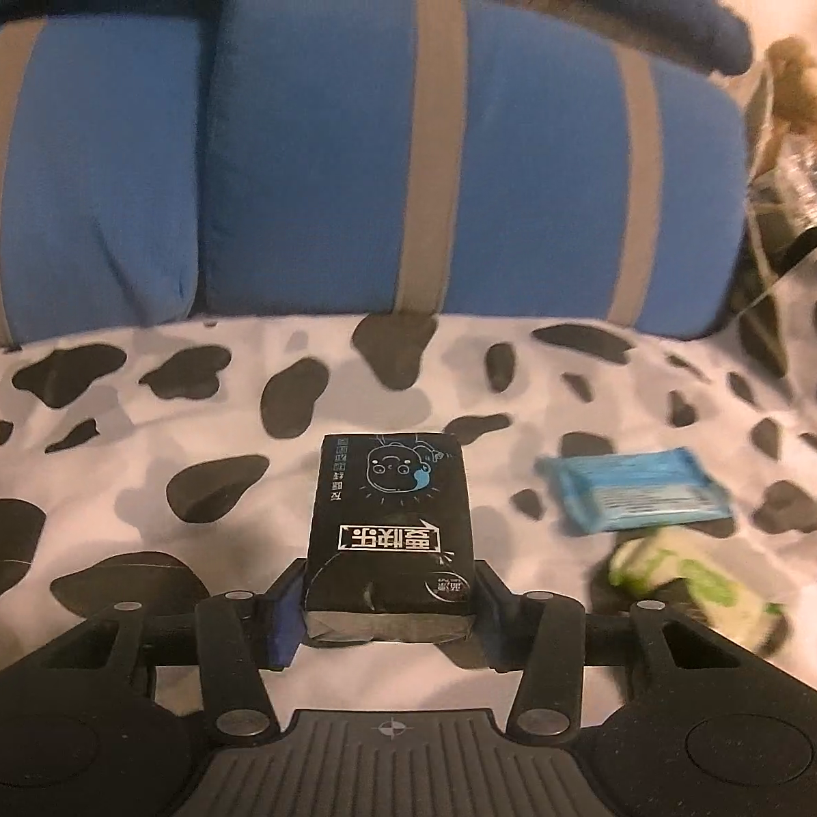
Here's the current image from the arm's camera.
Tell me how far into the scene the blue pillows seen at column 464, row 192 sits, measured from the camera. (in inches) I'd estimate 15.2 in.
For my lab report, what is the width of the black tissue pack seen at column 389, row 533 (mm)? I'd put it at 44 mm.
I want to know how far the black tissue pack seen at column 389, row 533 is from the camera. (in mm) Close to 139 mm.
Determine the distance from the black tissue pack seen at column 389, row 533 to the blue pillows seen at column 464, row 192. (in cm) It's about 35.2 cm.
